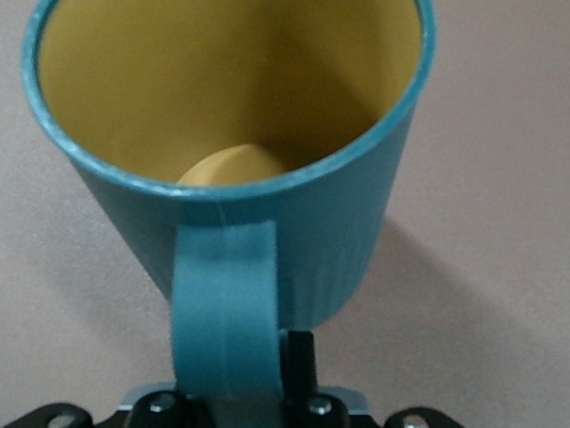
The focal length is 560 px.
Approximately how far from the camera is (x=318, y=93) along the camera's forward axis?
0.533ft

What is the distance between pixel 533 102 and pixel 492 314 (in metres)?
0.09

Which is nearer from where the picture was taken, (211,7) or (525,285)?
(211,7)

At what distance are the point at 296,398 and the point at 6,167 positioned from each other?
0.536 ft

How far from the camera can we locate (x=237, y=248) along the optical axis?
97mm

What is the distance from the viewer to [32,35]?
4.45 inches

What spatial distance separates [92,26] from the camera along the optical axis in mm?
127

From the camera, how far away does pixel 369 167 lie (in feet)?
0.34

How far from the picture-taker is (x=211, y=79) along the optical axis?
6.36 inches

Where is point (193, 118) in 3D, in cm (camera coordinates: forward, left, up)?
(17.1, 2.8, 2.9)

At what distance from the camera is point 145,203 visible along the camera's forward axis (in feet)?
0.32

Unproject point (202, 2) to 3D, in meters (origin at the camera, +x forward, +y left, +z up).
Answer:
(0.140, 0.021, 0.054)

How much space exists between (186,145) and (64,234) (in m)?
0.06

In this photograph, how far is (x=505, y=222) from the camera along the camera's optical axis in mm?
192

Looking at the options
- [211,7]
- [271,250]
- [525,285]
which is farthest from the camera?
[525,285]

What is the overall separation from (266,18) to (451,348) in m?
0.11

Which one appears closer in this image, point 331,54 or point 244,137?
point 331,54

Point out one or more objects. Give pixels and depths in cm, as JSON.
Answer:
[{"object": "cup", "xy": [226, 109], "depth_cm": 17.4}]
